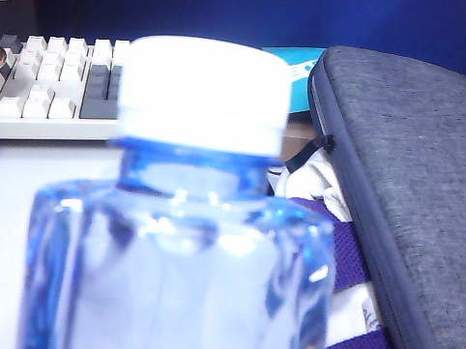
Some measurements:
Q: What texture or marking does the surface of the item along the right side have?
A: It has a mottled grey, woven fabric texture.
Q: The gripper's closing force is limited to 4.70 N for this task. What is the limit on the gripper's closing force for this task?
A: 4.70 N
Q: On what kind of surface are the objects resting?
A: They are resting on a plain white, table-like surface.
Q: Sideways move to line up with the grey case located at (432, 192), please. (in centimeters)
A: right by 11.2 cm
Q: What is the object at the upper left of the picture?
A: It is a computer keyboard with light and dark grey keys.
